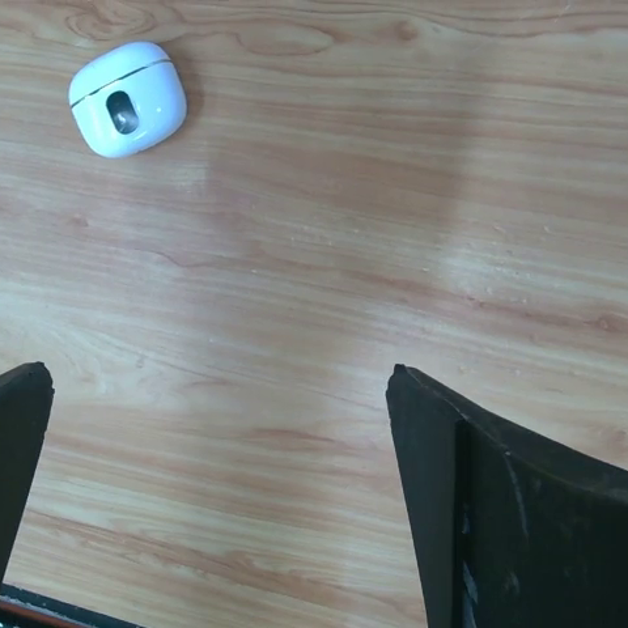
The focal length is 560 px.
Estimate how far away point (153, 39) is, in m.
0.27
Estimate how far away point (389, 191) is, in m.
0.26
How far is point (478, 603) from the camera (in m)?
0.09
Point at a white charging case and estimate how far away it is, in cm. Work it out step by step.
Location: (127, 100)
Opposite edges: (77, 125), (177, 75)
Size in the image = sqrt((177 - 77)**2 + (125 - 75)**2) = 112 px
Physical size ~ 5.2 cm
Depth = focal length * physical size / size in the image = 560 * 5.2 / 112 = 26.0 cm
